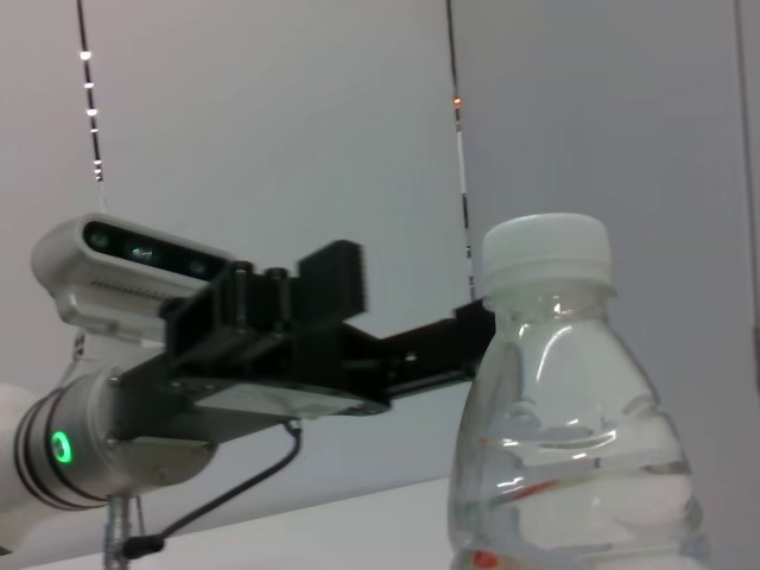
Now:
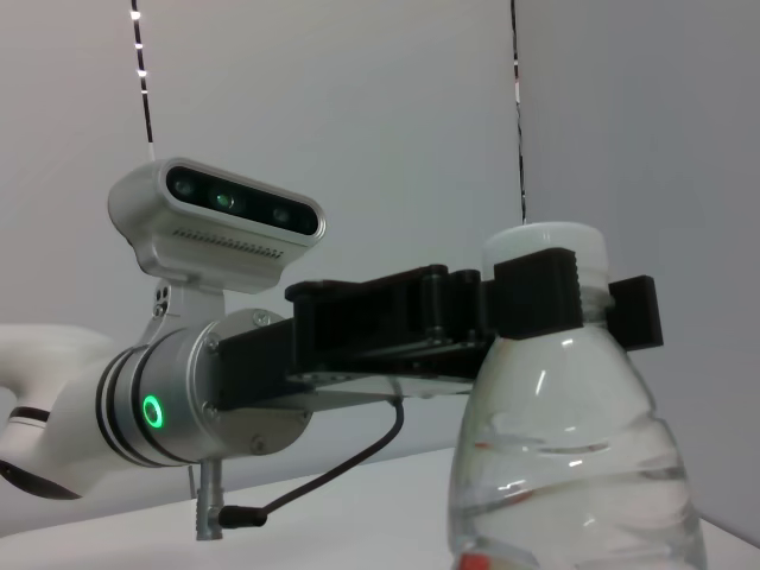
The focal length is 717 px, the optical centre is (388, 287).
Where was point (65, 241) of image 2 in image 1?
[1, 286]
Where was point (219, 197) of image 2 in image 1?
[135, 250]
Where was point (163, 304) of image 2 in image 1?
[80, 350]
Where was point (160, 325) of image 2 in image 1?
[76, 370]
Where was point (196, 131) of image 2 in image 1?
[136, 178]
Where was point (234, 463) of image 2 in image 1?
[171, 509]
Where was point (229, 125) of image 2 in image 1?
[169, 172]
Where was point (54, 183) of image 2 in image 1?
out of view
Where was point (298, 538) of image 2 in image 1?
out of view
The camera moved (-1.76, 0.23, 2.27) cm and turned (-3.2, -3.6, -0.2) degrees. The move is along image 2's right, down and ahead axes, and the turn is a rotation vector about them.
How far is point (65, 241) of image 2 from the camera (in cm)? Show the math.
In image 1: (1, 286)
Lens distortion: small
Corrected for the turn = (1, 286) rotated by (3.2, 3.6, 0.2) degrees = (57, 245)
Parallax in x = 57 - 65 = -8 px, too small to triangulate
Depth by eye ≈ 69.0 cm
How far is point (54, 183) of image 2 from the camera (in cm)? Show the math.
In image 1: out of view, so can't triangulate
Depth by eye ≈ 68.2 cm
